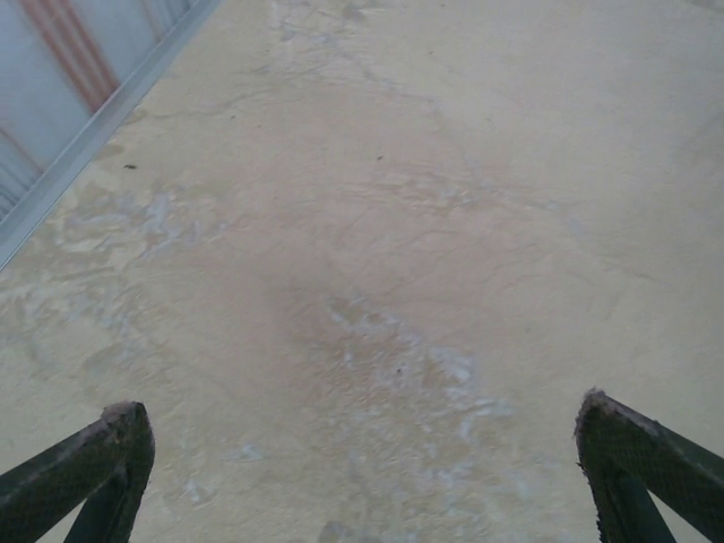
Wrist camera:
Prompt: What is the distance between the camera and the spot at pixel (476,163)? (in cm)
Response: 24.6

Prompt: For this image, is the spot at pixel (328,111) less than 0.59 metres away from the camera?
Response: Yes.

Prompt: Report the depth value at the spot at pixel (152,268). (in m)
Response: 0.212

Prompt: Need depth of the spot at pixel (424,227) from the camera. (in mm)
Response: 226

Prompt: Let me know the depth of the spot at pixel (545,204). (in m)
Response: 0.235

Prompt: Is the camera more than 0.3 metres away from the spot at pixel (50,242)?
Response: No.

